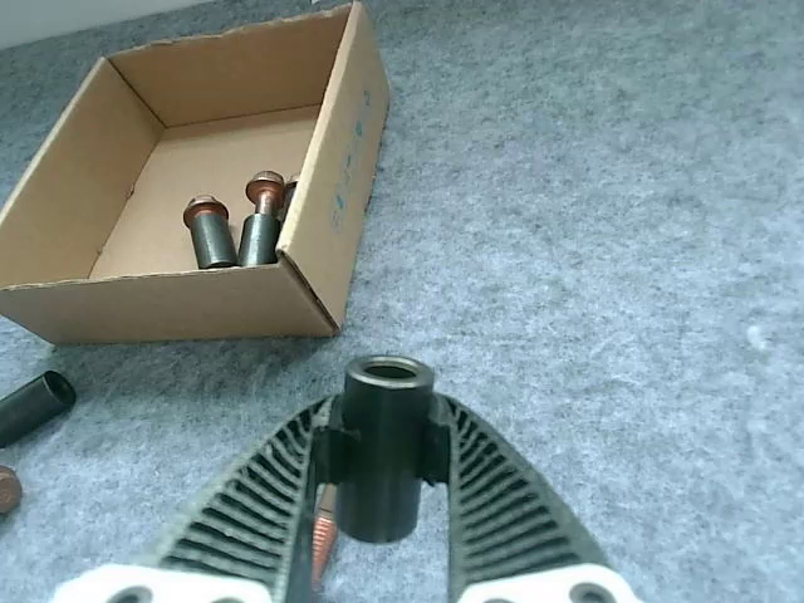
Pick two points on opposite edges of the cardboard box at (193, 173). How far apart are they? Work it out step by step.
Real size ~ 16.2 cm
Edge pixels: (21, 179), (376, 167)
Size in the image = sqrt((376 - 21)**2 + (179 - 167)**2) = 355 px
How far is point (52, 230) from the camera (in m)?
0.27
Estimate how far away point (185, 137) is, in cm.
33.4
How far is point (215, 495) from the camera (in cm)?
8.8
